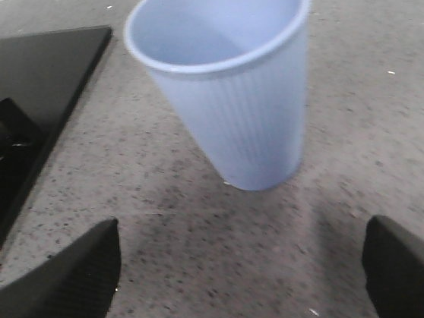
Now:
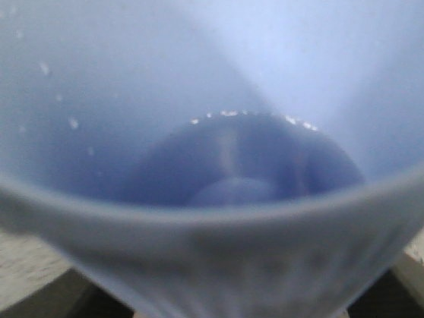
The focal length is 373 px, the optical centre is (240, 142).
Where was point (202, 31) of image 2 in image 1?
out of view
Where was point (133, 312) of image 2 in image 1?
on the gripper
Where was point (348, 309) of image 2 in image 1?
on the gripper
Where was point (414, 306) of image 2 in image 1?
on the gripper
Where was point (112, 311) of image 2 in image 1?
on the gripper
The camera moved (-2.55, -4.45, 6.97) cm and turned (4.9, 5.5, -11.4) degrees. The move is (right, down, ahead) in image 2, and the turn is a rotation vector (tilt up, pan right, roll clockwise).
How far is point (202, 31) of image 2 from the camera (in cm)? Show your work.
In image 1: out of view, so can't triangulate
Estimated depth ≈ 8.3 cm
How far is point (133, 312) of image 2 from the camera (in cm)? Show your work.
In image 1: it moves with the camera, so can't triangulate
Estimated depth ≈ 6.7 cm
